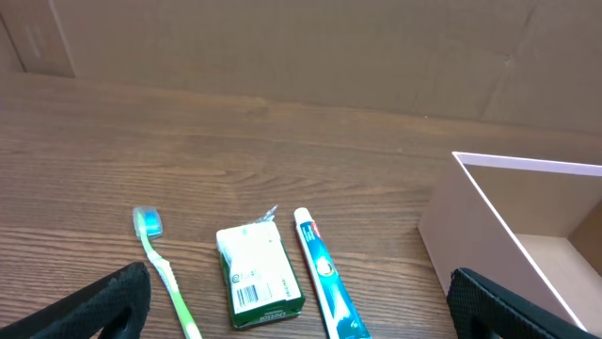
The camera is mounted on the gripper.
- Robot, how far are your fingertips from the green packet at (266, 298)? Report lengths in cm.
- 15.0 centimeters
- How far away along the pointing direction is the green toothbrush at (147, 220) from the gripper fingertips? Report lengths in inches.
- 7.0 inches
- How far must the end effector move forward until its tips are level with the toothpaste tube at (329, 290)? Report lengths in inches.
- 4.5 inches
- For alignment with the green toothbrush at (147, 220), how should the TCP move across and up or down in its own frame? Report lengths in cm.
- Left: 15.3 centimeters, then down: 10.5 centimeters
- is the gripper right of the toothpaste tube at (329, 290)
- No
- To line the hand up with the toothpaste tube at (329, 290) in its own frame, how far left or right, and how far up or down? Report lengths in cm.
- Right: 2.4 centimeters, then down: 13.0 centimeters
